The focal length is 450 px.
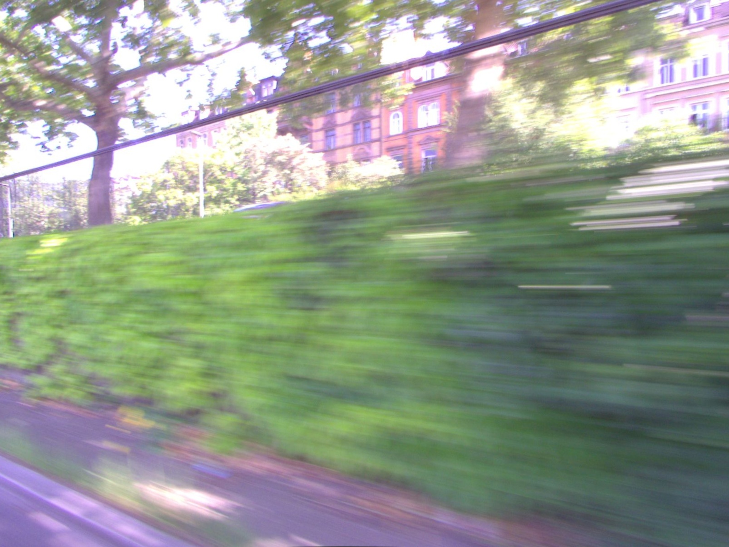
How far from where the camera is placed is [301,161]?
3547 millimetres

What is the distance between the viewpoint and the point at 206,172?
13.7 ft

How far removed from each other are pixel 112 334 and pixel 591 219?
13.5 ft

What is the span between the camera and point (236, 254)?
3518 millimetres

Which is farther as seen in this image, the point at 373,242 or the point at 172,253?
the point at 172,253

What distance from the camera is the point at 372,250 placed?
2.92m

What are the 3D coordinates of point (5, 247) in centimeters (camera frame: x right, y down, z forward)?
(-457, -32, 548)

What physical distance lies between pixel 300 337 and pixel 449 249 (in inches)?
52.5

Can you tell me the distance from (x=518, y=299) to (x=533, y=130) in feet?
2.76

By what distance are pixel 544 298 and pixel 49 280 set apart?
5331 millimetres

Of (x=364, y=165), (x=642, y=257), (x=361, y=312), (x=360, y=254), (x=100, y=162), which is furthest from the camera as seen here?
(x=100, y=162)

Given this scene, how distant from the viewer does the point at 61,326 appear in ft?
16.9

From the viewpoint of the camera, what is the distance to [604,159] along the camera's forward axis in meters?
2.51

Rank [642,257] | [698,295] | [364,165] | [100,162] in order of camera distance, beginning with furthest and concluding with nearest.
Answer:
[100,162], [364,165], [642,257], [698,295]

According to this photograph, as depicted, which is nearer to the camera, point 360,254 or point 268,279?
point 360,254

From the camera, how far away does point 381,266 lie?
2.85 metres

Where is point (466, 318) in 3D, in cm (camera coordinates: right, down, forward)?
(51, 22, 229)

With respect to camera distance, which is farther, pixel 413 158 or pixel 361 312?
pixel 413 158

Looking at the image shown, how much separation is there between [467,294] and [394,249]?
0.51 meters

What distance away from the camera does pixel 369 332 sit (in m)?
2.81

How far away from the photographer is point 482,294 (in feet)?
7.85

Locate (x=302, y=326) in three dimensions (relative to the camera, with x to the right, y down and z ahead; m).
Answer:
(-0.44, 0.36, 3.12)

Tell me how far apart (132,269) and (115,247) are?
0.93ft
